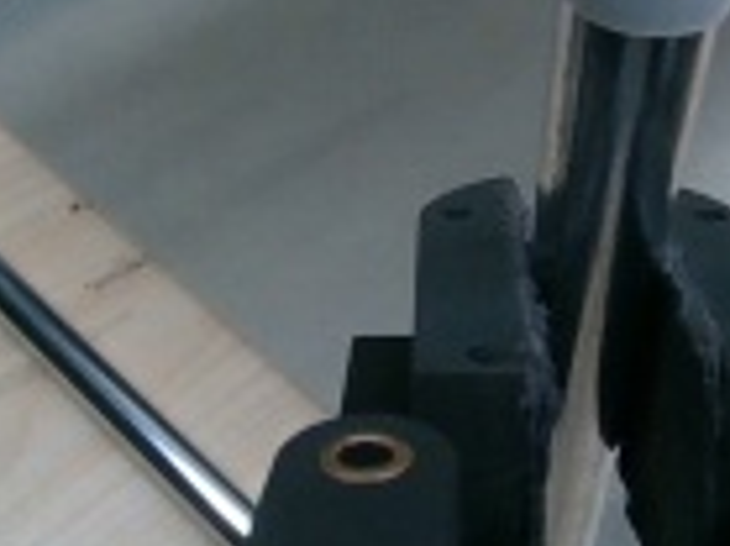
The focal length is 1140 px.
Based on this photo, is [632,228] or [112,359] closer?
[632,228]

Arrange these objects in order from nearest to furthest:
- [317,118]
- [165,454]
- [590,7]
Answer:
[590,7] → [165,454] → [317,118]

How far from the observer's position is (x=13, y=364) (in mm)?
258

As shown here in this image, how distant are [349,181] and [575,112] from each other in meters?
0.201

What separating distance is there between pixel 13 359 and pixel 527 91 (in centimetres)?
14.3

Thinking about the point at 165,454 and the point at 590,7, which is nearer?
the point at 590,7

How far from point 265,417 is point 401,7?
0.443 ft

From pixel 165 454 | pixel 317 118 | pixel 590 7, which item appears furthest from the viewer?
pixel 317 118

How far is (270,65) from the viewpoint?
1.021ft

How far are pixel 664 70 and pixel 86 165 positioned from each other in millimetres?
232

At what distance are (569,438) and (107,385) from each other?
16.5 centimetres

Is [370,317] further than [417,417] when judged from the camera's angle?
Yes

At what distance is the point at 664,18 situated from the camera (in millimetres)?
76

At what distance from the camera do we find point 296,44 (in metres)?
0.315

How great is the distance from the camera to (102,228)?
280 millimetres

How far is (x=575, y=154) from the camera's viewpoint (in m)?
0.087

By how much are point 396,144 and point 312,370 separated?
2.71 inches

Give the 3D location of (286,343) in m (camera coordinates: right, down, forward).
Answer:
(-0.017, 0.015, 0.257)

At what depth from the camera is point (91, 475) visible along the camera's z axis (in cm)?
24.0

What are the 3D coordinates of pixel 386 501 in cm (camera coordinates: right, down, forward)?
(0.1, 1.4, 6.9)

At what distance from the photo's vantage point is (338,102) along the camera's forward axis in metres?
0.301

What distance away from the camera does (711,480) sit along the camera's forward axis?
0.077 metres

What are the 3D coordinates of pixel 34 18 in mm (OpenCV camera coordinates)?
(-93, -73, 328)
